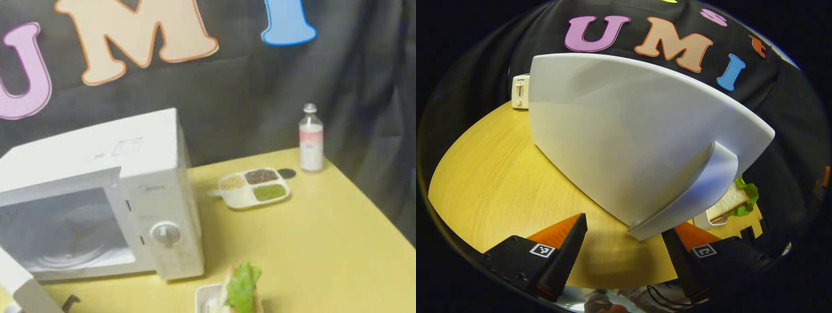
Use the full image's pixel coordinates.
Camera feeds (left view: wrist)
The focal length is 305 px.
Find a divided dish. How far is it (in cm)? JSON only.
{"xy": [252, 187], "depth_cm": 71.9}
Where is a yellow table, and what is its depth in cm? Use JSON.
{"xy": [332, 277], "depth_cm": 45.5}
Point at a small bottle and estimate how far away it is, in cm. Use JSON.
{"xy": [311, 138], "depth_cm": 67.2}
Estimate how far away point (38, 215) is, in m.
0.713
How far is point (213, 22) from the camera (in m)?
0.619
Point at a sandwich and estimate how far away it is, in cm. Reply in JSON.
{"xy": [238, 305], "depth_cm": 32.5}
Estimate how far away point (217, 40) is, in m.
0.652
